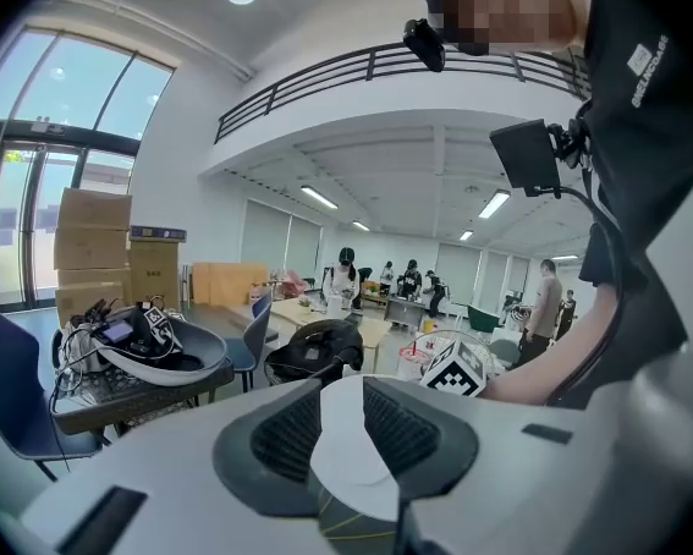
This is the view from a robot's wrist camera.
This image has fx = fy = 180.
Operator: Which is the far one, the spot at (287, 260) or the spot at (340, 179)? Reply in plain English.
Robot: Between the spot at (287, 260) and the spot at (340, 179), the one lying at greater depth is the spot at (287, 260).
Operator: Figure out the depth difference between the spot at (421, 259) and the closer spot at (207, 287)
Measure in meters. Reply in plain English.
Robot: From the viewpoint, the spot at (421, 259) is farther than the spot at (207, 287) by approximately 1.7 m.
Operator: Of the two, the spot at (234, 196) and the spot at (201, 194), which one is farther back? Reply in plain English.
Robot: Of the pair the spot at (234, 196) and the spot at (201, 194), the one farther out is the spot at (234, 196).
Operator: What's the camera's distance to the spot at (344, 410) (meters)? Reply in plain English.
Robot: The distance from the camera to the spot at (344, 410) is 0.5 m.
